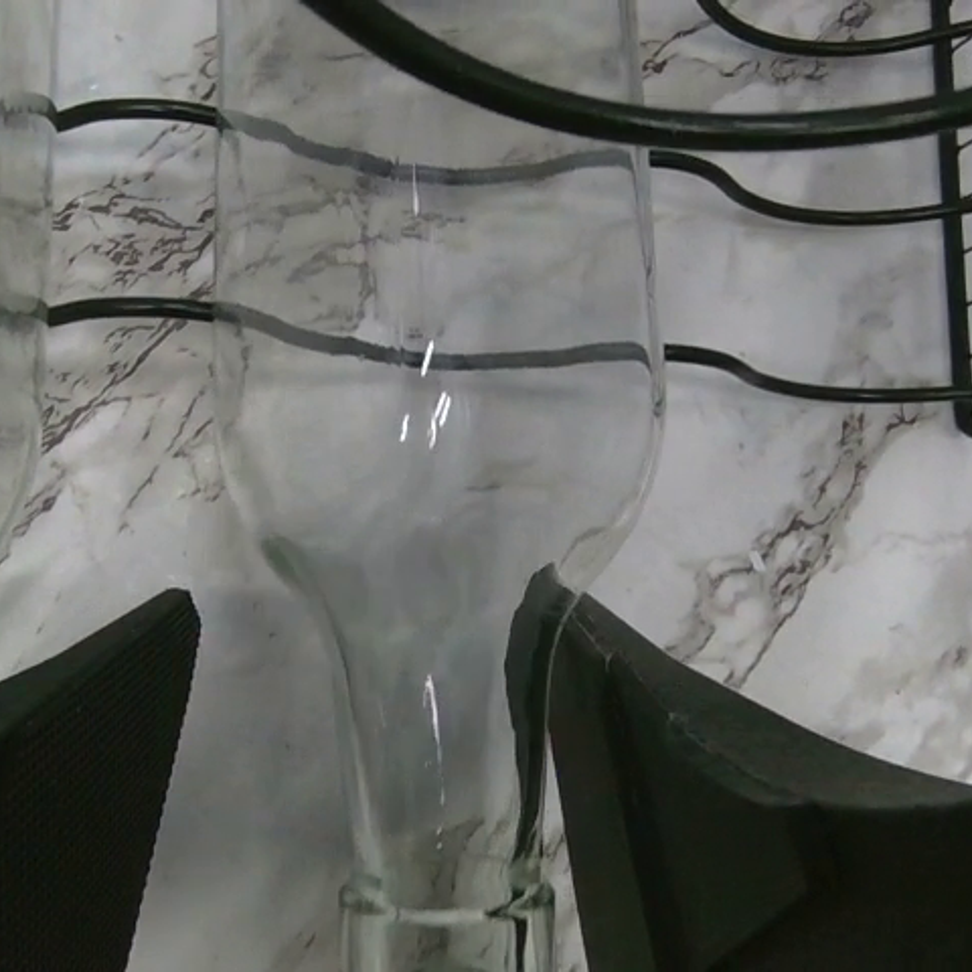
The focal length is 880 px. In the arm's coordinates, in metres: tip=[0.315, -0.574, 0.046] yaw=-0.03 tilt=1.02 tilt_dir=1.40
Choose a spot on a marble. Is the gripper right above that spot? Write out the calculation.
Marble: at (968, 598)
Spot straight below the gripper: (342, 608)
Error right in the picture ≈ 0.149 m
Error up in the picture ≈ 0.002 m
Picture right, in the arm's axes = (cos(yaw), sin(yaw)) = (cos(-0.03), sin(-0.03)) = (1.000, -0.030)
Picture up, in the arm's axes = (-sin(yaw), cos(yaw)) = (0.030, 1.000)
Move = error right × picture right + error up × picture up = 0.149 × (1.000, -0.030) + 0.002 × (0.030, 1.000) = (0.149, -0.002) m
New position = tip + move = (0.315, -0.574) + (0.149, -0.002) = (0.464, -0.576) m
Length of the move = √(0.149² + (-0.002)²) = 0.149 m
Lined up (within 0.02 m)? 0.149 ≥ 0.02, so no
